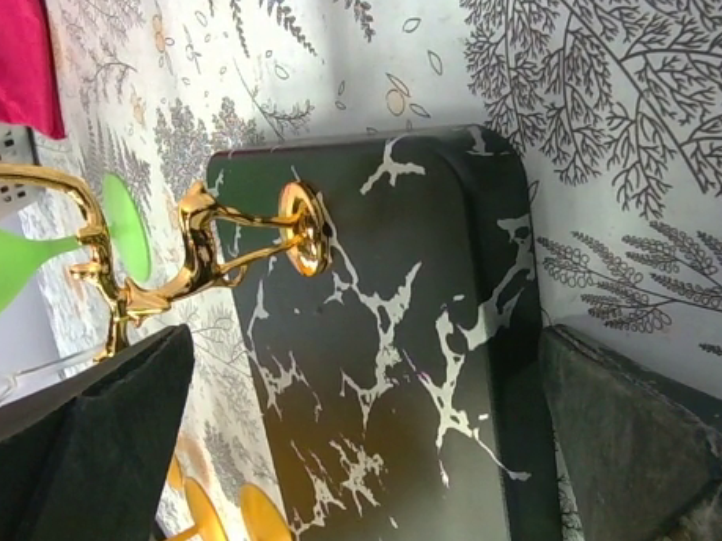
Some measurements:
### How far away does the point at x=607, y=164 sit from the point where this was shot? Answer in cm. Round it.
about 13cm

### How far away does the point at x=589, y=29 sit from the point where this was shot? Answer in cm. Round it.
about 12cm

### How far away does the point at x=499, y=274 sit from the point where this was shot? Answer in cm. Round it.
about 14cm

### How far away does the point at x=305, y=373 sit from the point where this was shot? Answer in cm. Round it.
about 22cm

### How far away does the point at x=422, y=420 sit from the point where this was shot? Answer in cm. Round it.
about 17cm

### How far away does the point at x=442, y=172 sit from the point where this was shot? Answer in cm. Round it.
about 14cm

